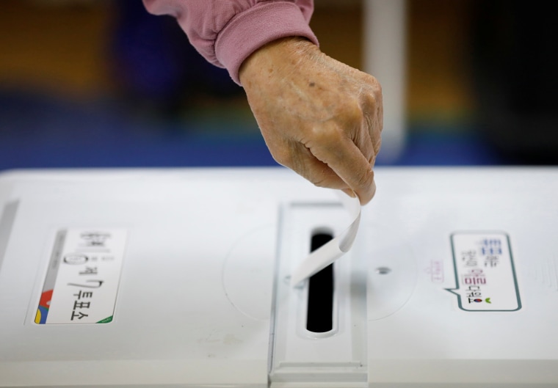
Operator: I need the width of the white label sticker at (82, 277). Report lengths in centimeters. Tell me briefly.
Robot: I'd estimate 5.7 cm.
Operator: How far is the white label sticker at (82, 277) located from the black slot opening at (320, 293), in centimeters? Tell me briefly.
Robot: Approximately 18.5 cm.
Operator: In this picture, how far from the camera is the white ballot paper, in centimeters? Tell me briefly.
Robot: Approximately 84.7 cm.
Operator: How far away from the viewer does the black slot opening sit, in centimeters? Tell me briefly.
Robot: 88.6 cm, roughly.
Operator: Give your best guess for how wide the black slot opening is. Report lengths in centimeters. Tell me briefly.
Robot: 1.9 cm or so.
